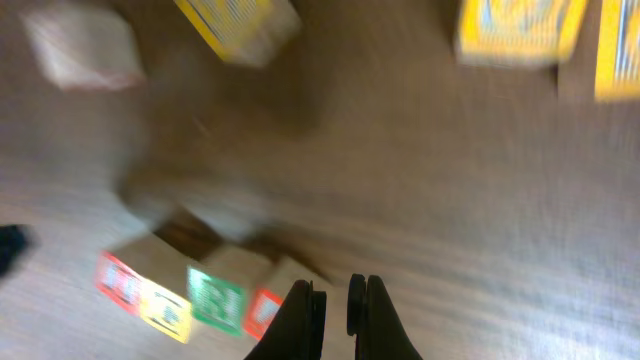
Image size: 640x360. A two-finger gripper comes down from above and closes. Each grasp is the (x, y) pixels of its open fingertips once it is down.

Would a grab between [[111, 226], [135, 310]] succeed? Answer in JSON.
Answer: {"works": false, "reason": "slips"}

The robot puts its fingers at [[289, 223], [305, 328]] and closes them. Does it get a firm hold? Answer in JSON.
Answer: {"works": false, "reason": "slips"}

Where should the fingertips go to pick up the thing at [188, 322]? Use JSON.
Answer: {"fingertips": [[197, 243], [214, 331]]}

